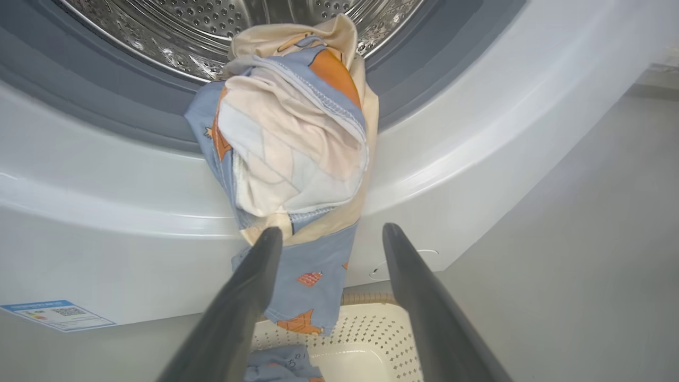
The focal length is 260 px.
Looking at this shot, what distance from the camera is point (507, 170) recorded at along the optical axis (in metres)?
0.250

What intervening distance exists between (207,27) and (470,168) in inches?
10.61

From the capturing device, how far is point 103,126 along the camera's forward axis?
0.163 m

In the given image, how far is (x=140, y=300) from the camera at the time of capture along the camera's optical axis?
332 mm

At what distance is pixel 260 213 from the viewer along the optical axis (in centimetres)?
15.3

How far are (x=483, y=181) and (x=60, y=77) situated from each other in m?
0.328

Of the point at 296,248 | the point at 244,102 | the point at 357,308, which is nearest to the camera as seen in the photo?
the point at 244,102

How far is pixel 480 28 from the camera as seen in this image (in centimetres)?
16.6

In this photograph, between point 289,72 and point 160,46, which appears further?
point 160,46

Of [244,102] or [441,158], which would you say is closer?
[244,102]

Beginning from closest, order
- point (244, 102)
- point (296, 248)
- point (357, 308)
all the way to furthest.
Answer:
point (244, 102) → point (296, 248) → point (357, 308)

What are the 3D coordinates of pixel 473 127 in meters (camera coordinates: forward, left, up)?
(0.217, -0.114, 0.064)

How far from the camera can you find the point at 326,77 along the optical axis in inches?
6.63

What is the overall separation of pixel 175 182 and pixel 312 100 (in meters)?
0.138

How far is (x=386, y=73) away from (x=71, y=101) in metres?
0.219

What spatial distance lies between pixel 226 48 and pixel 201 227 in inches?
6.63

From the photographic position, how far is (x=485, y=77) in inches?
7.21

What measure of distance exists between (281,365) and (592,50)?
1.330ft

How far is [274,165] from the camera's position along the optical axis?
153 mm

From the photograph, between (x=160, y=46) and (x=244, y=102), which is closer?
(x=244, y=102)

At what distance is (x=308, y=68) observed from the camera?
0.168 m

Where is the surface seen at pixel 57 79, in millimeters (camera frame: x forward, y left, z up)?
(135, 157, 69)

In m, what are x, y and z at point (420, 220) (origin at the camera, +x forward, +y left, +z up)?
(0.304, -0.095, -0.020)
